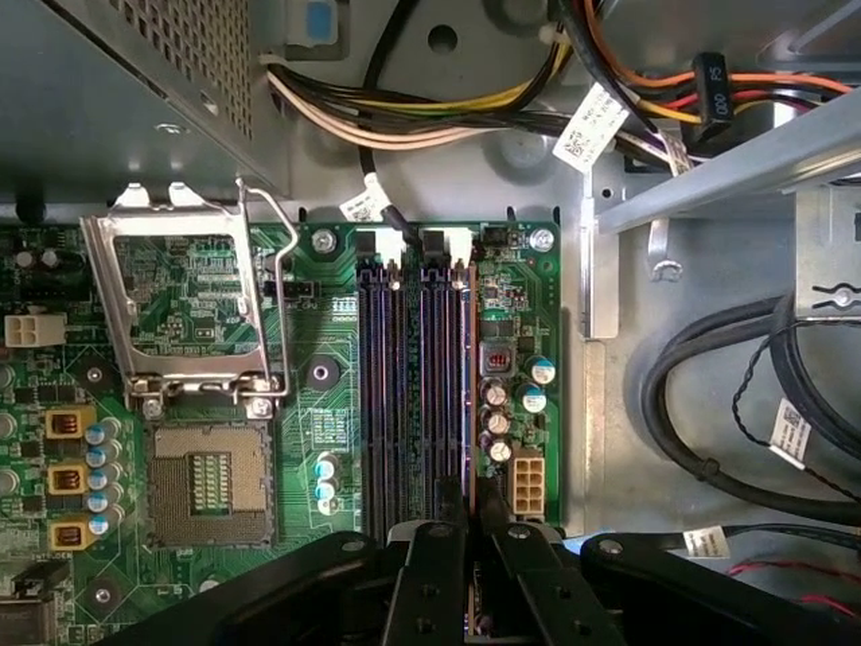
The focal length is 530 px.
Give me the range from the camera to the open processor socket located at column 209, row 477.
Approximately 17.7 cm
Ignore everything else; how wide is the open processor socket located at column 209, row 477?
Approximately 4.0 cm
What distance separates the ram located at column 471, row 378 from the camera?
Approximately 17.0 cm
